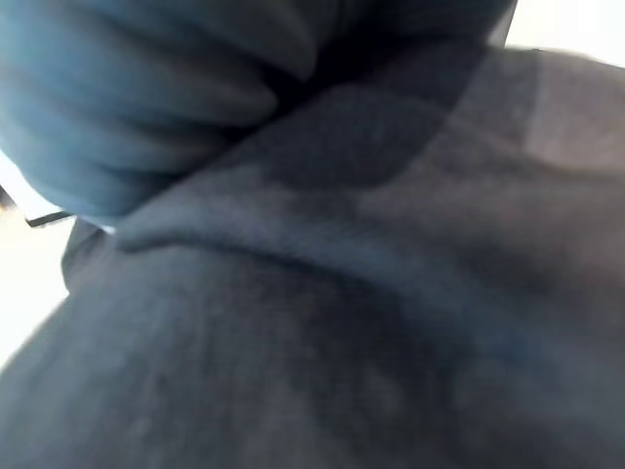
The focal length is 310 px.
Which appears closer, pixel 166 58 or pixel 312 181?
pixel 166 58

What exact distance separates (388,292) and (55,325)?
6.5cm

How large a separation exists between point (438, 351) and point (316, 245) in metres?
0.030

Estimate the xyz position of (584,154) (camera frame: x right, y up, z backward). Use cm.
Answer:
(6.7, 2.2, -7.2)

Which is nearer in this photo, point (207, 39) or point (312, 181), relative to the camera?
point (207, 39)

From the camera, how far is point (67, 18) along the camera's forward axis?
0.042 metres

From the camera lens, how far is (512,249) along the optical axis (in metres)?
0.061

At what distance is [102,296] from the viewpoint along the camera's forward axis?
0.059 meters

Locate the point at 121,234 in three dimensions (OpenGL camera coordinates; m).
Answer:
(-0.037, 0.003, -0.065)

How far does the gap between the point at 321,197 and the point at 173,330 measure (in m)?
0.039

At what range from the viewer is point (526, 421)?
0.163 feet

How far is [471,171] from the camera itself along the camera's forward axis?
7.0 cm

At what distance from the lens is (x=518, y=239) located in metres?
0.062

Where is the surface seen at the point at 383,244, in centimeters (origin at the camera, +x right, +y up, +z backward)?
(1.7, 0.1, -6.1)

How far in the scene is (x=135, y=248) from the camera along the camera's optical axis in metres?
0.065

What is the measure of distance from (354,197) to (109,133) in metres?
0.048

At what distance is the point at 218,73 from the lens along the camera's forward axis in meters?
0.053

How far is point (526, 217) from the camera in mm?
63
